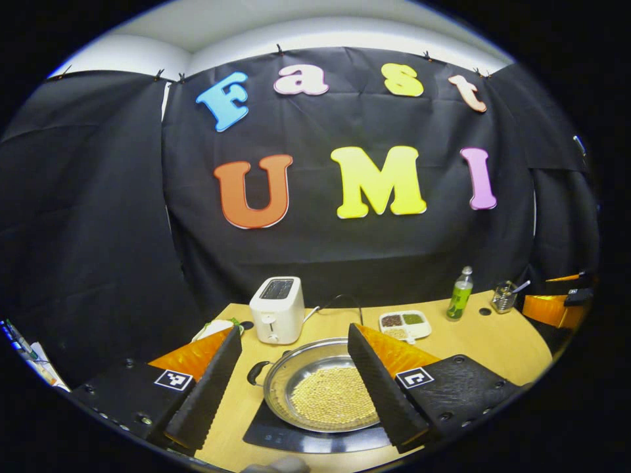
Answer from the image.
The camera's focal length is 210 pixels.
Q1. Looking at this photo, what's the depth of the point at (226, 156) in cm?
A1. Approx. 72.9cm.

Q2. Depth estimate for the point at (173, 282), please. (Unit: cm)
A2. Approx. 73.8cm.

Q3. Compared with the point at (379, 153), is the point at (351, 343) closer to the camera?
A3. Yes.

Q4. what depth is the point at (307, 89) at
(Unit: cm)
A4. Approx. 66.9cm.

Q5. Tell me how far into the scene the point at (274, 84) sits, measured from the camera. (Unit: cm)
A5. Approx. 67.0cm.

